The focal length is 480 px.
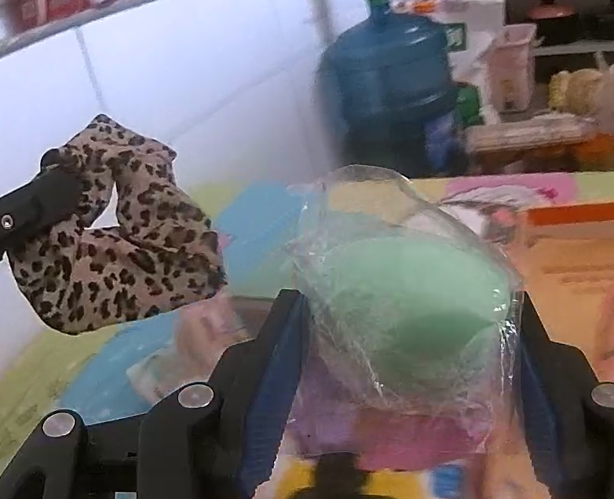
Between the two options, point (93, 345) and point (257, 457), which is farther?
point (93, 345)

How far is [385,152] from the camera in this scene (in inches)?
40.76

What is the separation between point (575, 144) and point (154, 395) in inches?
34.77

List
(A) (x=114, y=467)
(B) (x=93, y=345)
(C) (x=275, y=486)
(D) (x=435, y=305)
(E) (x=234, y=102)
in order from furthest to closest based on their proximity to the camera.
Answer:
(E) (x=234, y=102), (B) (x=93, y=345), (C) (x=275, y=486), (D) (x=435, y=305), (A) (x=114, y=467)

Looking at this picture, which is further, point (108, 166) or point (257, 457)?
point (108, 166)

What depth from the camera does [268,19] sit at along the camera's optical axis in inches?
31.99

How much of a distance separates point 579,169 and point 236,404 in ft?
3.166

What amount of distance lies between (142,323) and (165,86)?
0.352 metres

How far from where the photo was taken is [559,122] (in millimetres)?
873

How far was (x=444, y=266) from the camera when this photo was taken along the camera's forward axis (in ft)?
0.353

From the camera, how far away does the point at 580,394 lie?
0.247ft

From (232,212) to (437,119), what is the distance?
590 millimetres

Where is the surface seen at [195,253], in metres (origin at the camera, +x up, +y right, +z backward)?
(-0.002, -0.044, -0.188)

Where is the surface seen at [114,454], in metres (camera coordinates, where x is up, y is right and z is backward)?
(-0.036, -0.035, -0.075)

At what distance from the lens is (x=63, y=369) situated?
0.386 metres

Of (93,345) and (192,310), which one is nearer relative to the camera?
(192,310)

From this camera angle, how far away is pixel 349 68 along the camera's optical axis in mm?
959

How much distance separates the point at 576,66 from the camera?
1.617m

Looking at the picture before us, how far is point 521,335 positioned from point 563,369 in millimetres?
13

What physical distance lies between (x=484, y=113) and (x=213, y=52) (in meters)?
0.827

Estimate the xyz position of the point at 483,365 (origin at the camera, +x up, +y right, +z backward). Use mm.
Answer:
(-25, 35, -93)

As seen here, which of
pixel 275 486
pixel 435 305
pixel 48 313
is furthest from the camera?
pixel 275 486

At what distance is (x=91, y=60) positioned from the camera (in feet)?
1.665
